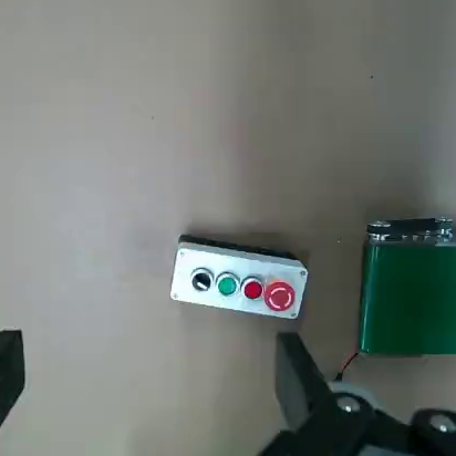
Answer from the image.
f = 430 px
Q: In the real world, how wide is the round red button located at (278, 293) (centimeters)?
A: 3.8 cm.
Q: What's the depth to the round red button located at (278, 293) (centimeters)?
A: 53.6 cm.
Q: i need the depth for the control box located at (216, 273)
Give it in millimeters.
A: 553 mm.
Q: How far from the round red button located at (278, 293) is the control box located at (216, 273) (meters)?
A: 0.081 m.
